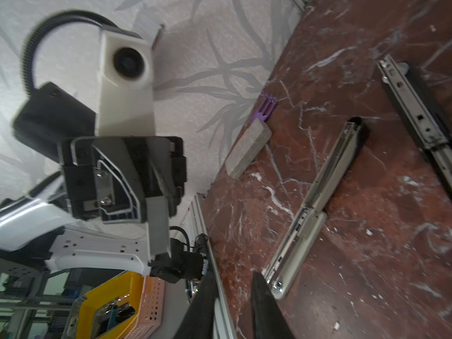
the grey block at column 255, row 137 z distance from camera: 49 cm
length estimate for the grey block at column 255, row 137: 17 cm
